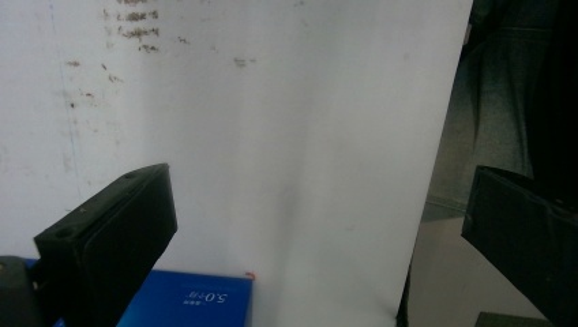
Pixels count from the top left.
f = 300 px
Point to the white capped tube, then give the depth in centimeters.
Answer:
No white capped tube in this image.
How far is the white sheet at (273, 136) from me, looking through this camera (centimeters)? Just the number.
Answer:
23.6
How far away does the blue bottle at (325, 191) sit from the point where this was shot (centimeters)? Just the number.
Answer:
Not in this picture.
